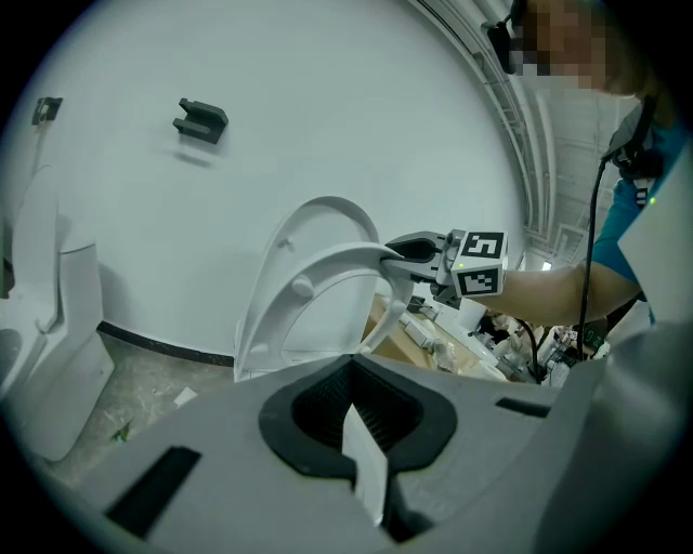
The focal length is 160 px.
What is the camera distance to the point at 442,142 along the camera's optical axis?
2.448 ft

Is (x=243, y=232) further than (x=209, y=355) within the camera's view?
No

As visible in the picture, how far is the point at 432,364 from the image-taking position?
470 millimetres

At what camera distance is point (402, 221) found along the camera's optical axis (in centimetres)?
83.8

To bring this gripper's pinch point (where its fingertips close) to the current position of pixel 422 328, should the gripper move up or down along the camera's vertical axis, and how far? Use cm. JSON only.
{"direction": "down", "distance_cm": 16.7}

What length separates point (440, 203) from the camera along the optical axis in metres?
0.914

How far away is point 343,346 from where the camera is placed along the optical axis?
0.577 meters

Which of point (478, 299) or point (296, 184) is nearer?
point (478, 299)

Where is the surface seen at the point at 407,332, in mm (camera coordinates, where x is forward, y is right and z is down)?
(643, 251, 245)

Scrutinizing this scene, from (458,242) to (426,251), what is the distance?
6.6 cm

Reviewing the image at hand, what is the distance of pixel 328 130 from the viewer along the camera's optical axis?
0.521 meters

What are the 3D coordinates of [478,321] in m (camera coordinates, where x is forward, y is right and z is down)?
(2.333, 2.250, 0.820)

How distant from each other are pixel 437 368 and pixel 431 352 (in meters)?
0.124

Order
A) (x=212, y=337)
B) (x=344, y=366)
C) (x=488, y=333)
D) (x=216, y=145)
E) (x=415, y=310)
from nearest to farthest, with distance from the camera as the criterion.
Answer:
(x=344, y=366) → (x=216, y=145) → (x=212, y=337) → (x=415, y=310) → (x=488, y=333)

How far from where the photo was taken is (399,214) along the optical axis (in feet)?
2.672

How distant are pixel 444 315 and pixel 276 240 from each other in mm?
1083

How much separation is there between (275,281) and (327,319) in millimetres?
214

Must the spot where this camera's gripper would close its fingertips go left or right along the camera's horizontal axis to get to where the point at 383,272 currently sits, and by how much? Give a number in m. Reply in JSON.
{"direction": "right", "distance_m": 0.062}

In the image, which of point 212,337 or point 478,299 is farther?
point 212,337

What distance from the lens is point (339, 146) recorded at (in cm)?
56.6

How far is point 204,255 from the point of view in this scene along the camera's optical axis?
20.34 inches

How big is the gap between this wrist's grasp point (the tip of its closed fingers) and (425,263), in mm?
197

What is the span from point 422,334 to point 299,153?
84.4 centimetres

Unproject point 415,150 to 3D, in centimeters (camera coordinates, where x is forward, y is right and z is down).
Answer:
(70.4, 35.5, -65.4)

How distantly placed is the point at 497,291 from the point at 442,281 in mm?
81

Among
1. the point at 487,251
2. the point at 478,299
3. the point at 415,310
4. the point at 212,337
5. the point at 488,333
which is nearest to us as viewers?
the point at 487,251

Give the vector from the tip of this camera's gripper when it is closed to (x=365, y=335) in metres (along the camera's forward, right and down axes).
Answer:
(0.478, 0.058, 0.177)
